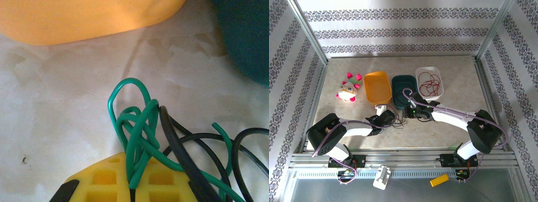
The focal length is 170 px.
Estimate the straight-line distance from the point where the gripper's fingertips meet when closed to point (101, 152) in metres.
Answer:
0.019

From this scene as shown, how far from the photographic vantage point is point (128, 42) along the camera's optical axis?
4.65 inches

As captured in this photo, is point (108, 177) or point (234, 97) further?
point (234, 97)

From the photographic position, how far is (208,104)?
10.9 cm

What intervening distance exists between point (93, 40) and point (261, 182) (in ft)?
0.459

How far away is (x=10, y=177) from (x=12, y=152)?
1.4 cm

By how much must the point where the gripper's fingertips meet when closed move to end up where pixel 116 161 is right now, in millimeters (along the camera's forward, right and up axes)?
(-12, -8, 5)

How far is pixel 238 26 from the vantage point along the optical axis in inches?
3.63

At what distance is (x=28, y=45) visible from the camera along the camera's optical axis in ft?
0.373

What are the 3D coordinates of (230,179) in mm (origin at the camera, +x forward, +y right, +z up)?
(96, 58, -46)

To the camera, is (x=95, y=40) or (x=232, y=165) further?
(x=95, y=40)

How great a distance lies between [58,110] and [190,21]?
0.115m

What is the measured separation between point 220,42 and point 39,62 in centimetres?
13.1

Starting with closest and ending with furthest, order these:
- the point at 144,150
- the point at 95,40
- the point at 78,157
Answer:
the point at 144,150
the point at 78,157
the point at 95,40

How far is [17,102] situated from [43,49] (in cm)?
4.0

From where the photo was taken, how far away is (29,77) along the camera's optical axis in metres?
0.108

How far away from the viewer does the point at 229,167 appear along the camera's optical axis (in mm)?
94

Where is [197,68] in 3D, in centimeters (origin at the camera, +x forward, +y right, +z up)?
(11.5, 4.6, 2.4)

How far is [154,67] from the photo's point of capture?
11.4cm

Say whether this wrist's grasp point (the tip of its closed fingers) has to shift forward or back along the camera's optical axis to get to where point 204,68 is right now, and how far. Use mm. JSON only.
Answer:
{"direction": "forward", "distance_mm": 22}

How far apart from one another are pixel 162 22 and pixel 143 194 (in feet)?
0.381

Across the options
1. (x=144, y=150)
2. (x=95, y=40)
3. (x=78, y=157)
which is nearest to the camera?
(x=144, y=150)

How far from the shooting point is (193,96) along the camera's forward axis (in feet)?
0.360

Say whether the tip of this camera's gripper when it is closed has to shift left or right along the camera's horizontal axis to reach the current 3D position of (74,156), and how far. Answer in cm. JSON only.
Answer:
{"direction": "left", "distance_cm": 3.4}

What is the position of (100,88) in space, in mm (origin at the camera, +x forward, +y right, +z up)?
(108, -21, 9)

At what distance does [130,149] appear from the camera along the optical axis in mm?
64
